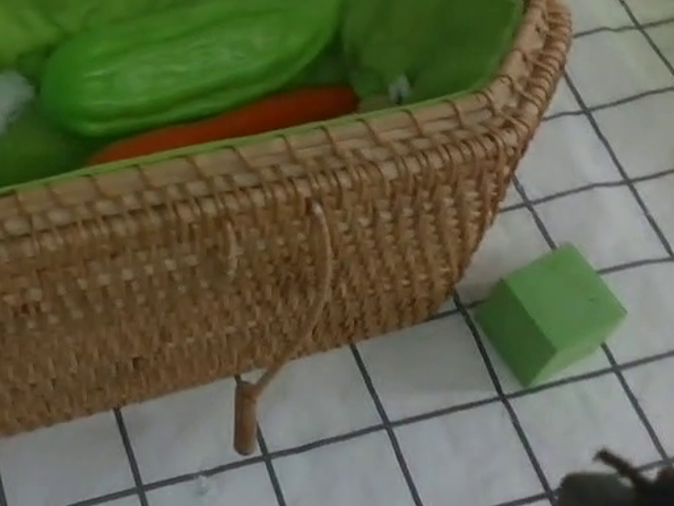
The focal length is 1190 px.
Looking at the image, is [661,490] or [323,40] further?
[323,40]

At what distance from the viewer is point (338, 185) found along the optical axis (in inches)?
14.27

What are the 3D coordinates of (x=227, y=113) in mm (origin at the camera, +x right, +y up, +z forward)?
(-44, 56, 475)

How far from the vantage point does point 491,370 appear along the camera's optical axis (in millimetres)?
485

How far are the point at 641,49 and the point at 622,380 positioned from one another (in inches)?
7.31

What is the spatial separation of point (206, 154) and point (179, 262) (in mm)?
36

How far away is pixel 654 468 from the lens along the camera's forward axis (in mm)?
476

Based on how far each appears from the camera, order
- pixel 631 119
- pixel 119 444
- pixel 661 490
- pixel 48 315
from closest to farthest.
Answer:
pixel 661 490
pixel 48 315
pixel 119 444
pixel 631 119

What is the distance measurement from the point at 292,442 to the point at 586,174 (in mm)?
192

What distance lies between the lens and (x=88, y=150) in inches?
18.36

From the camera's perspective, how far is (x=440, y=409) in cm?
47.2

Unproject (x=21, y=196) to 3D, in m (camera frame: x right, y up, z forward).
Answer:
(-0.088, 0.016, 0.327)

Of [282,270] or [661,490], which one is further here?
[282,270]

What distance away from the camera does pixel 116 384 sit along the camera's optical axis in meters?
0.416

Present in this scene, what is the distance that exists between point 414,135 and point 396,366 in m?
0.131

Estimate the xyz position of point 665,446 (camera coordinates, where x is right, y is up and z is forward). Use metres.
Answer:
(0.125, -0.074, 0.482)

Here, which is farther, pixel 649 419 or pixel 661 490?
pixel 649 419

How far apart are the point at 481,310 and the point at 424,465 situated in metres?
0.068

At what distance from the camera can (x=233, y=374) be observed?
17.58 inches

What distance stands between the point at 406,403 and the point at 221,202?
0.508 feet

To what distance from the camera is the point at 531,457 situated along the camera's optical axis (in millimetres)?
469

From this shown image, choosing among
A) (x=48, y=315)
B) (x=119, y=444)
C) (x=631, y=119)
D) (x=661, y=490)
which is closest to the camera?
(x=661, y=490)

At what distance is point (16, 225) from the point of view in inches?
12.93
